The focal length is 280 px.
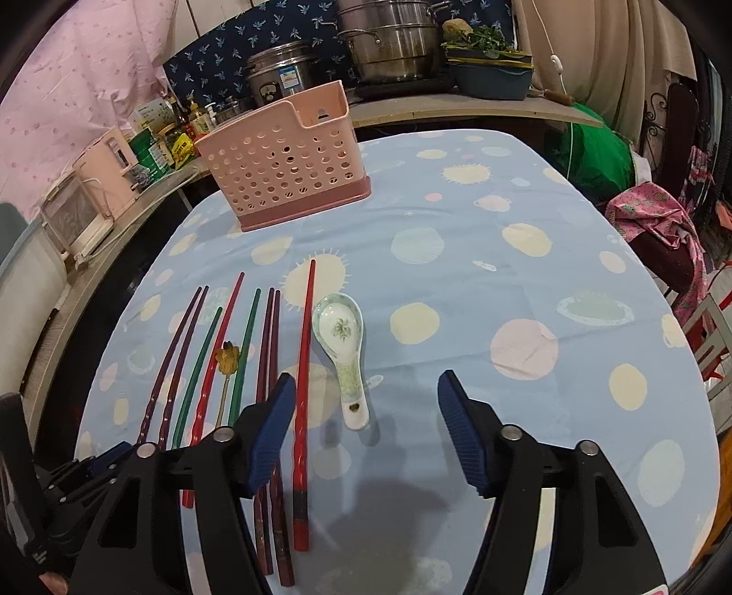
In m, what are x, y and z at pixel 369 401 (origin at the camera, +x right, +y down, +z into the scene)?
(0.001, 0.059, 0.172)

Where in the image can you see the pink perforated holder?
(284,165)

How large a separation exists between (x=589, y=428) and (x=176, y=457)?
202mm

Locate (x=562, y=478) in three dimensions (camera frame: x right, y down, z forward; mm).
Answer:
(58, 51, 58)

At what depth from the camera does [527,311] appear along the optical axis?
18.0cm

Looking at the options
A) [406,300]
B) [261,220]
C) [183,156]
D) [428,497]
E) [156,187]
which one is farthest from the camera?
[183,156]

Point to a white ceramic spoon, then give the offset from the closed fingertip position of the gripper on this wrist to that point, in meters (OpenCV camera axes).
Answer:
(338, 330), offset (-0.023, -0.020, 0.081)

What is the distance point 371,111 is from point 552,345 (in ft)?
2.015

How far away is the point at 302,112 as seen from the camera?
28.4 centimetres

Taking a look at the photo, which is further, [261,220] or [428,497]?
[261,220]

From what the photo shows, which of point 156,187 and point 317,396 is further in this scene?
point 156,187

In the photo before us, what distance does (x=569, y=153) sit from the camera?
58.3 cm

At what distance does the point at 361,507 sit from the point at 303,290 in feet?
0.595

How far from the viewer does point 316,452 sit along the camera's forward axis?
0.157m

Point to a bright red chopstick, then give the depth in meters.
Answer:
[304,366], 0.194 meters

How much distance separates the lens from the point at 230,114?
2.657ft

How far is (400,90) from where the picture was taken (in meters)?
0.597

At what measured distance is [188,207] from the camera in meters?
0.633

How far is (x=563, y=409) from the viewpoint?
0.133 metres

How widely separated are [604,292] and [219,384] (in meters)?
0.326
